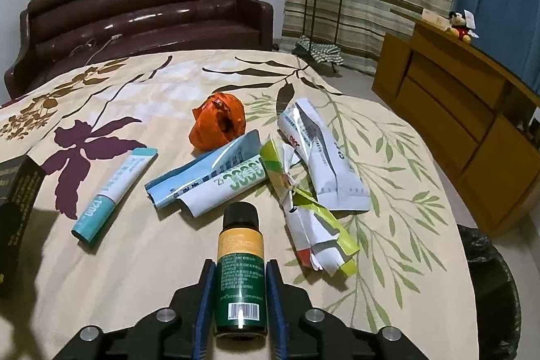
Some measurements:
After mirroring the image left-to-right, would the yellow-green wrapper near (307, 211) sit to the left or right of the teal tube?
Left
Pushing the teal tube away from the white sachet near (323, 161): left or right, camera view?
Left
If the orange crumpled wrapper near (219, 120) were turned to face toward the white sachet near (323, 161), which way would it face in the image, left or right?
Right
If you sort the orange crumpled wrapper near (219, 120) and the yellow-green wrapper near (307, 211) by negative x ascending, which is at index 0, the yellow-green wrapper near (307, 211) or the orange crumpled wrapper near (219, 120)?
The yellow-green wrapper
